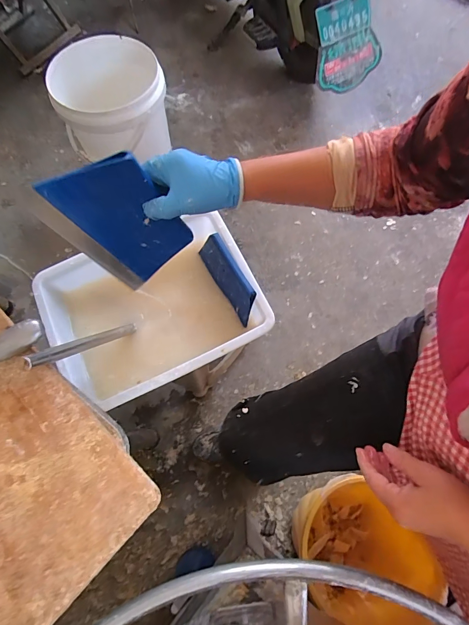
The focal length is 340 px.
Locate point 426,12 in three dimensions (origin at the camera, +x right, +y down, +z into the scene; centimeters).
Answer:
(76.3, -119.5, 136.0)

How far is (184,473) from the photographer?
86.9cm

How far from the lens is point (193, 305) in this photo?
64.9 cm

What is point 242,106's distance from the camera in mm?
1272

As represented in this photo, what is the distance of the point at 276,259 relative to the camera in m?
1.086

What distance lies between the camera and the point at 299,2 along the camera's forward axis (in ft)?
3.269

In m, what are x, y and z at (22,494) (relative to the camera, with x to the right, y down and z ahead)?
(-0.226, 0.194, 0.365)

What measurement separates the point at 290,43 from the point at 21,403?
1334 mm

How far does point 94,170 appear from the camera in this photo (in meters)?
0.348

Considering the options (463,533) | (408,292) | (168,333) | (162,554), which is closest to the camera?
(463,533)

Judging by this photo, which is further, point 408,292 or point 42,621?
point 408,292

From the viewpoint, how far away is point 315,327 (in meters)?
1.003

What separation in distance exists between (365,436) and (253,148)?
3.814 feet

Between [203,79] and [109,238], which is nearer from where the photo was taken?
[109,238]

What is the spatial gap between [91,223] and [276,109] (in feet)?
3.840

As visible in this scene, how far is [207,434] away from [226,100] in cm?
120.0

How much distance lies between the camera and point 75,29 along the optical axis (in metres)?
1.563

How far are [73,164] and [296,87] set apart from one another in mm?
922

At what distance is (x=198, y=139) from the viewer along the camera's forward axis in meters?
1.290

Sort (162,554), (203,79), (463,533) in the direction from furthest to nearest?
1. (203,79)
2. (162,554)
3. (463,533)

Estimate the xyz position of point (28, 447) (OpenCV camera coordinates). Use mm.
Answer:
(-230, 152, 382)

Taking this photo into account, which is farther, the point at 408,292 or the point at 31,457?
the point at 408,292

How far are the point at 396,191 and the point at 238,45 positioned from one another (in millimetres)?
1357
